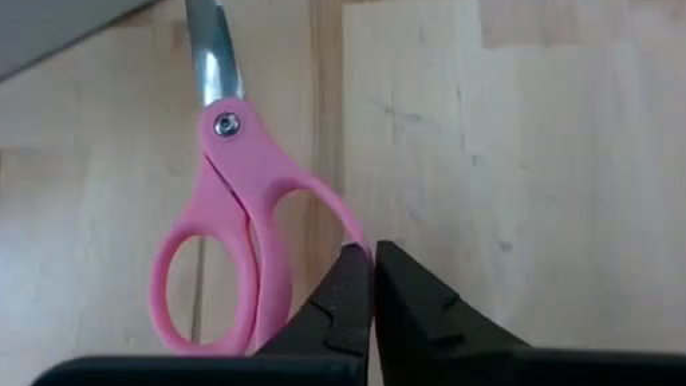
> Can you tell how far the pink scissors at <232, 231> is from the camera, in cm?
11.5 centimetres
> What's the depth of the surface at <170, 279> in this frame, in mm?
131 millimetres
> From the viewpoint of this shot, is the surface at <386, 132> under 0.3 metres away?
yes
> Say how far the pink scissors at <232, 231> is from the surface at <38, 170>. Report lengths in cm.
8.3 centimetres
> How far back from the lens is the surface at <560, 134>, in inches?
5.0 inches
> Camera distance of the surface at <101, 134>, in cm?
14.4 centimetres
